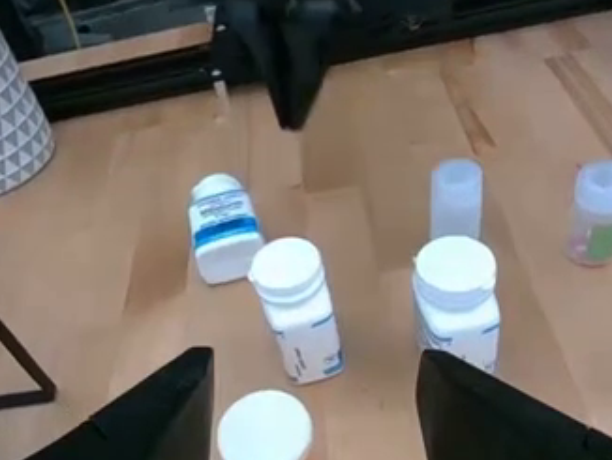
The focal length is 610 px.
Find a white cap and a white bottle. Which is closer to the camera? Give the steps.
White cap: at (265, 427), depth ≈ 28.8 cm
White bottle: at (286, 267), depth ≈ 33.2 cm
Depths: 28.8 < 33.2
Closer to the camera: white cap
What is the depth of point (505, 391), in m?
0.086
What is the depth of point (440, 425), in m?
0.095
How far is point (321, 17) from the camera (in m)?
0.362
